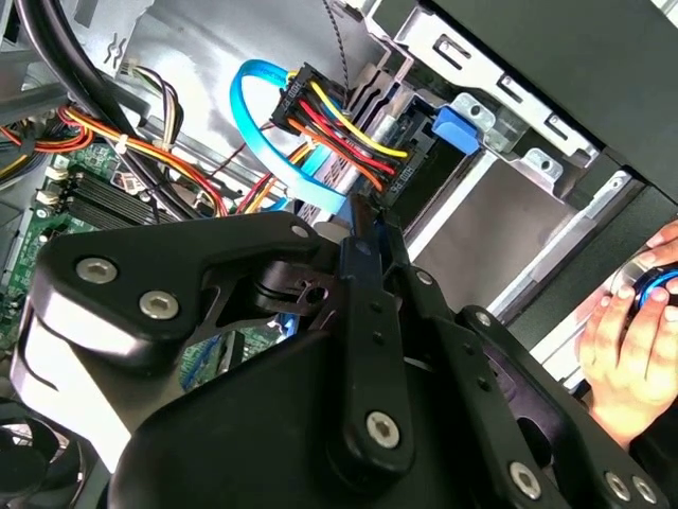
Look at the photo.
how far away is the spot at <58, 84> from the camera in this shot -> About 0.241 m from the camera.
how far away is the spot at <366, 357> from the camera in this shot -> About 0.076 m from the camera.
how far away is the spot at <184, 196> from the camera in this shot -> About 0.292 m from the camera.
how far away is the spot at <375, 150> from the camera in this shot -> About 0.152 m from the camera.
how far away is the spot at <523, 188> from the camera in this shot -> About 0.222 m from the camera.
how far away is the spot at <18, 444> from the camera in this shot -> About 0.306 m from the camera.
